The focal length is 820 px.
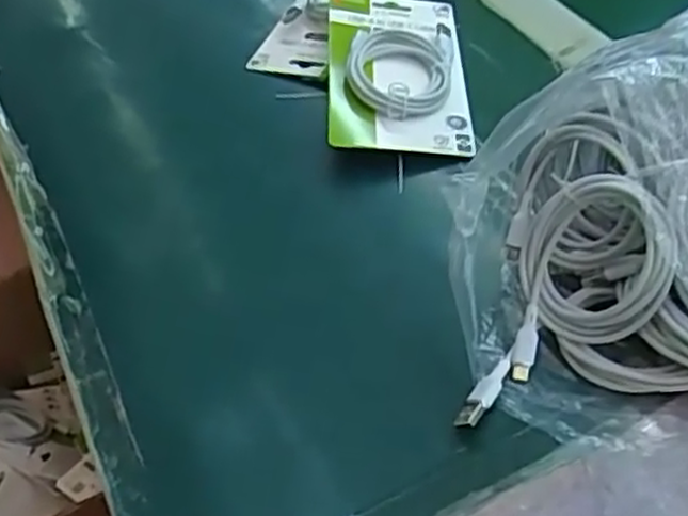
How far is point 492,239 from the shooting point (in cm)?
47.9

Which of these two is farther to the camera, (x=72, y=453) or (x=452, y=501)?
(x=72, y=453)

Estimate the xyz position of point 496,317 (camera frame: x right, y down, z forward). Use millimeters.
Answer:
(86, 33, 462)

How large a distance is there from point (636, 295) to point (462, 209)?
0.10 metres

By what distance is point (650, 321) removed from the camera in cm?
40.7

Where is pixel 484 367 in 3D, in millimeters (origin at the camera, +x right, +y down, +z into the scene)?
(76, 59, 442)

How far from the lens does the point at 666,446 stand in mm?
392

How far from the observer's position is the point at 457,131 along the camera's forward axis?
0.57 metres

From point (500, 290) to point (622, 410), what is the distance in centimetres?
9.6

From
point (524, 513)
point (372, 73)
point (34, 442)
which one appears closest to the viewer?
point (524, 513)

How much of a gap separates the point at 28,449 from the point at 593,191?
713 mm

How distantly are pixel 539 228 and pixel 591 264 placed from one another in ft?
0.15

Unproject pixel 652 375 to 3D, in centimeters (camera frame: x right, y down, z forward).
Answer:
(15.5, 5.9, 41.2)

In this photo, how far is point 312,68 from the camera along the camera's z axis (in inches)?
25.11

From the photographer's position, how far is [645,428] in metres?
0.40

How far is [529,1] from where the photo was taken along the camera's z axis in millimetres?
701

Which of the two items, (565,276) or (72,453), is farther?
(72,453)

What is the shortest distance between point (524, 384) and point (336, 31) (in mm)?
339

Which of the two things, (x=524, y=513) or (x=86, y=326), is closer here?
(x=524, y=513)

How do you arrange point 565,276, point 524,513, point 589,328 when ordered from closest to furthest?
point 524,513
point 589,328
point 565,276

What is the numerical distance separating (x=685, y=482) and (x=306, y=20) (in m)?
0.46

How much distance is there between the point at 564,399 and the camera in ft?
1.36

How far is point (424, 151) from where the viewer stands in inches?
21.92
